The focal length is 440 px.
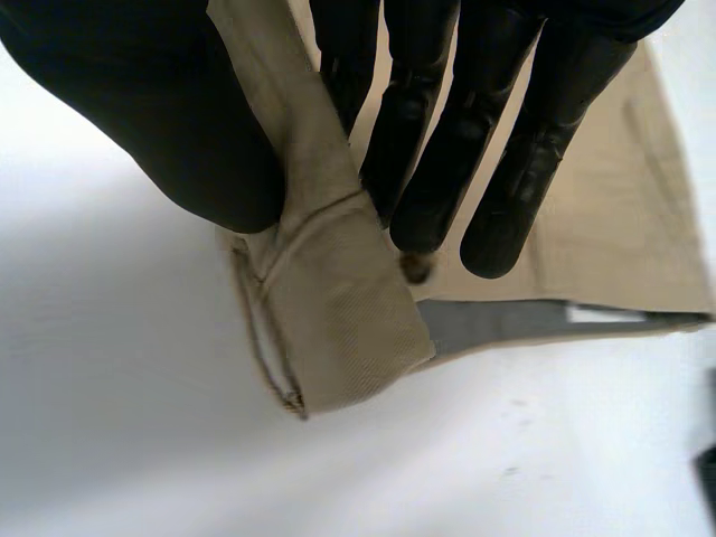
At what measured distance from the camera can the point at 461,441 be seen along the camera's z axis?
0.691 ft

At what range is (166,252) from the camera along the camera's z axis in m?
0.173

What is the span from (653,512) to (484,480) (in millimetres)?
127

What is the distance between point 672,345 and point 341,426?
9.68 inches

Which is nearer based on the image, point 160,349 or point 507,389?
point 160,349

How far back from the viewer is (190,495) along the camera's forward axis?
164mm

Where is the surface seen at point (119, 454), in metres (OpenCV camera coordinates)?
(-0.086, 0.069, 0.159)

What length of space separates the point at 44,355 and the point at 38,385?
0.035 ft

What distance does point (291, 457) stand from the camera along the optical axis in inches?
7.00

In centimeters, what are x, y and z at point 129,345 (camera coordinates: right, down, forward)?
(-8.4, 3.0, 16.4)

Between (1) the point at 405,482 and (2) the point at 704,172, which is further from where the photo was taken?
(2) the point at 704,172

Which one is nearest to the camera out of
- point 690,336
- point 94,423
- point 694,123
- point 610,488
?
point 94,423

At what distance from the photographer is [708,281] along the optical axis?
1.062 feet

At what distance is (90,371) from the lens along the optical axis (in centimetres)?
15.9

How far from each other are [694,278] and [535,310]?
0.157 m

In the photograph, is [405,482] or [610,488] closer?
[405,482]

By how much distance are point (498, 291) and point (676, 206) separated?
19.2 cm

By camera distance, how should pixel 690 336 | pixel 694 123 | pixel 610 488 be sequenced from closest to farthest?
pixel 610 488, pixel 690 336, pixel 694 123

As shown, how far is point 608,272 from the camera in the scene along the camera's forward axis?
28.1 centimetres

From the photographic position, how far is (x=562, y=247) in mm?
269

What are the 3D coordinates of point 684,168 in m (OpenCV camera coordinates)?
(0.263, -0.077, 0.347)

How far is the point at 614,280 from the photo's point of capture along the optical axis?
282mm

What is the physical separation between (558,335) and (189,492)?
0.205m
